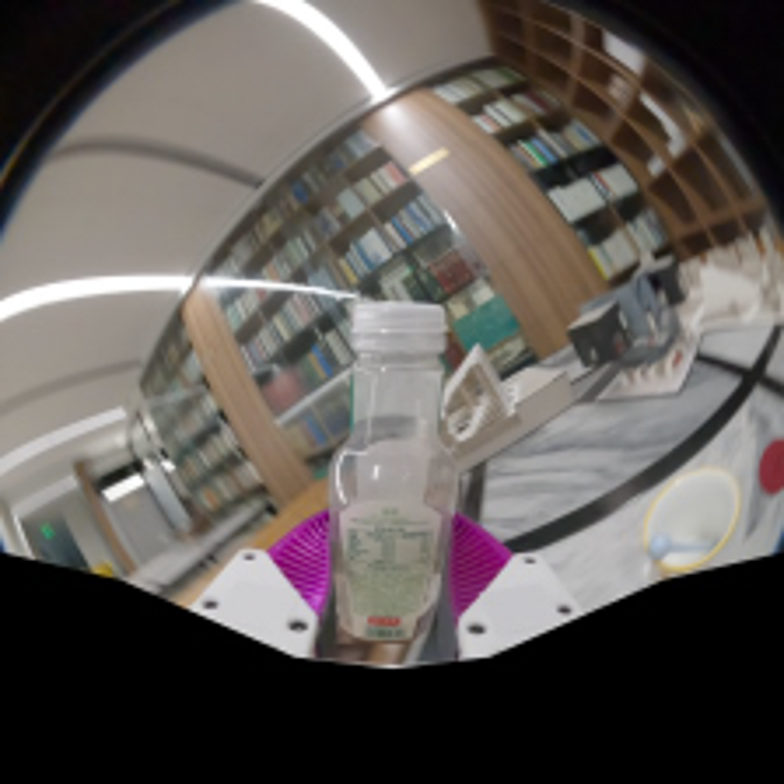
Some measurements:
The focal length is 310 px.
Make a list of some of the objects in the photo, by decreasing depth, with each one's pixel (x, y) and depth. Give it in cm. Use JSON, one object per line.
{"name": "wooden bookshelf", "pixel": [211, 470], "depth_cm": 347.0}
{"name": "wooden bookshelf", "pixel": [348, 218], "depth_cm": 220.6}
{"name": "book", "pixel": [348, 197], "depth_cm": 216.0}
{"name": "white plastic stand", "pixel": [484, 414], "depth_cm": 72.9}

